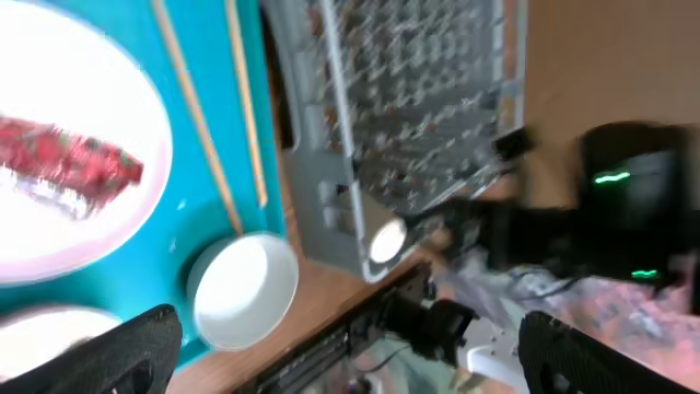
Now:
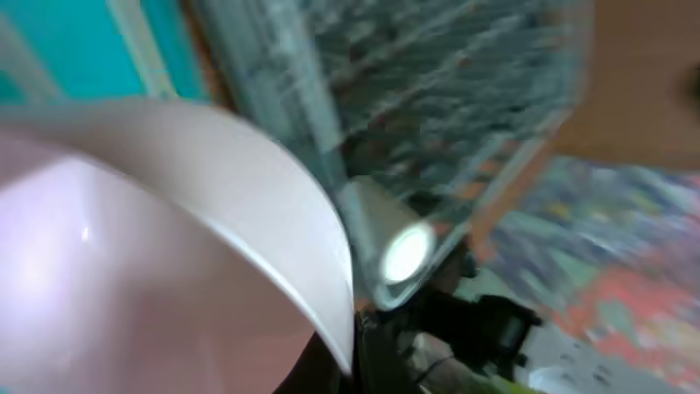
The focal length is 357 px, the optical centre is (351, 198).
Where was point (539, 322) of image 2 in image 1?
[478, 317]
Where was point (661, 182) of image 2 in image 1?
hidden
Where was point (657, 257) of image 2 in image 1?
[585, 306]
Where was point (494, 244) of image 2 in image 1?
[454, 290]
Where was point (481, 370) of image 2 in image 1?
[432, 353]
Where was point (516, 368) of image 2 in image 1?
[458, 348]
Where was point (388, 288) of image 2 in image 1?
[370, 265]
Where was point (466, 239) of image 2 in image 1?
[430, 264]
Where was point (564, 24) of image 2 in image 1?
[511, 109]
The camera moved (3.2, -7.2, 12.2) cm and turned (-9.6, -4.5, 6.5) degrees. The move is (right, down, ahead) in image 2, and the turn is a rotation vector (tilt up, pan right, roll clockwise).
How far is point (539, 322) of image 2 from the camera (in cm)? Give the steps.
In image 1: (478, 317)
Lens distortion: small
Corrected for the turn = (478, 317) rotated by (9.6, 4.5, -6.5) degrees = (514, 240)
Disparity in y = 240 - 322 = -82 px
Pixels from centre = 240 - 198 = 42 px
Depth = (focal length * move down - pixels from centre * move ahead) / disparity = (357 * (-7.2) - 42 * 12.2) / (-82) = (-2570.4 - 512.4) / (-82) = -3082.8 / (-82) = 37.6 cm
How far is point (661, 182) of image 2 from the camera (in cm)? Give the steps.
In image 1: hidden, so can't triangulate
Depth by eye ~ 68.0 cm
